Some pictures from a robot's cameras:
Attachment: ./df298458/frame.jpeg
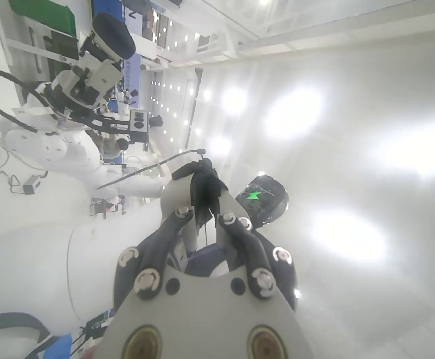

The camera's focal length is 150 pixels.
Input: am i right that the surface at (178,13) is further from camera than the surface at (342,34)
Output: yes
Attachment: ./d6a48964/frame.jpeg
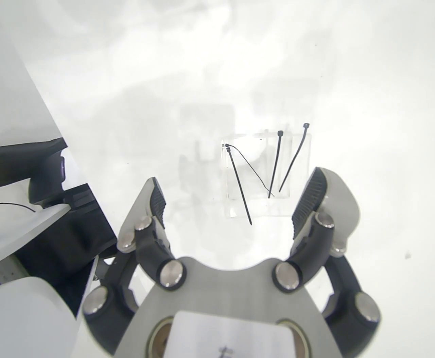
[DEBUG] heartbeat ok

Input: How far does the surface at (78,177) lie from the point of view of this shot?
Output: about 0.53 m
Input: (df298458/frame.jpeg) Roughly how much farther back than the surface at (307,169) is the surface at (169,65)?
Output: about 2.10 m
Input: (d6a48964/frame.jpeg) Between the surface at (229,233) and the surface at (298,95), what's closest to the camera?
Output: the surface at (298,95)
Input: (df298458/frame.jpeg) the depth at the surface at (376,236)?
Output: about 2.85 m
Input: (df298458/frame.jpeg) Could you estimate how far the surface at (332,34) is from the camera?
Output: about 3.07 m
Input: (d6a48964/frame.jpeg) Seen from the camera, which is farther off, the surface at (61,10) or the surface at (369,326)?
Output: the surface at (61,10)
